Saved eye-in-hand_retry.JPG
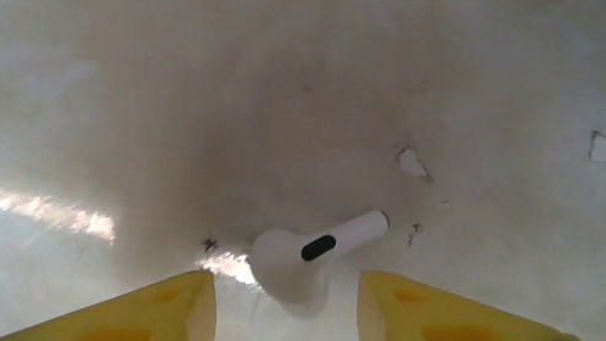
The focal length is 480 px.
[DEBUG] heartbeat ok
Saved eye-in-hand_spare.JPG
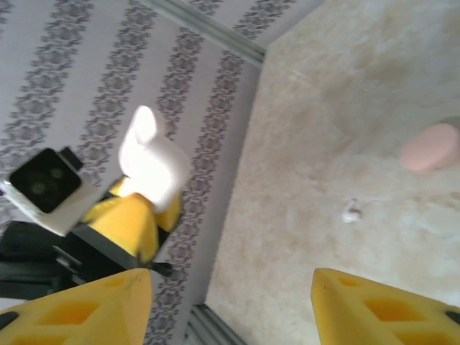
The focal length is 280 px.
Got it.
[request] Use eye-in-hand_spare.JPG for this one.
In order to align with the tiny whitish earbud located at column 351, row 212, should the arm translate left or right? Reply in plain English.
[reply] I'd say right.
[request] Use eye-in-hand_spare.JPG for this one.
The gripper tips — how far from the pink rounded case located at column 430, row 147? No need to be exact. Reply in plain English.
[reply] Looks like 30 cm.
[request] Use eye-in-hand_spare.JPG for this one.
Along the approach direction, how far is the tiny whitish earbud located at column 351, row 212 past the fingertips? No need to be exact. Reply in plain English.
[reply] 25 cm along the approach axis.
